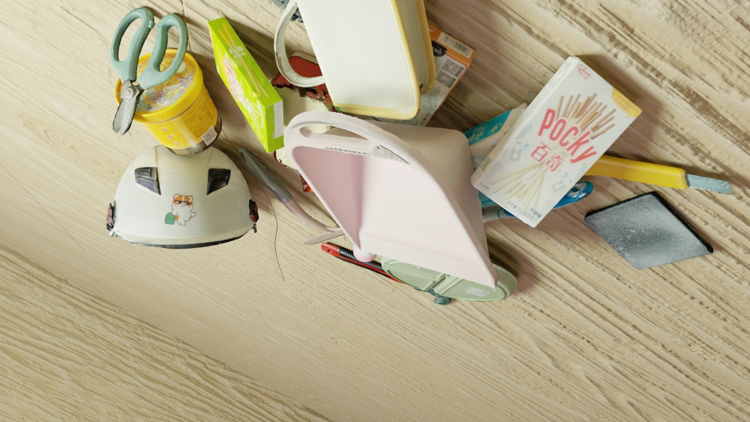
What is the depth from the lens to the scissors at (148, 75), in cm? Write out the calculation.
Edge pixels: (173, 14), (115, 132)
True size across the view ≈ 16.9 cm
Size in the image = sqrt((173 - 115)^2 + (132 - 14)^2) = 131 px
Focal length ≈ 540 px
Depth = focal length * true size / size in the image = 540 * 16.9 / 131 = 69.7 cm
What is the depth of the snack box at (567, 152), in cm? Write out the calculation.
Edge pixels: (605, 80), (501, 207)
True size across the view ≈ 16.6 cm
Size in the image = sqrt((605 - 501)^2 + (207 - 80)^2) = 164 px
Depth = focal length * true size / size in the image = 540 * 16.6 / 164 = 54.7 cm
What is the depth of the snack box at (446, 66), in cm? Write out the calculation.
Edge pixels: (451, 35), (397, 123)
True size across the view ≈ 11.7 cm
Size in the image = sqrt((451 - 397)^2 + (123 - 35)^2) = 103 px
Depth = focal length * true size / size in the image = 540 * 11.7 / 103 = 61.3 cm
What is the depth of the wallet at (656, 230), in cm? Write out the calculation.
Edge pixels: (584, 218), (712, 251)
True size across the view ≈ 16.3 cm
Size in the image = sqrt((712 - 584)^2 + (251 - 218)^2) = 132 px
Depth = focal length * true size / size in the image = 540 * 16.3 / 132 = 66.7 cm
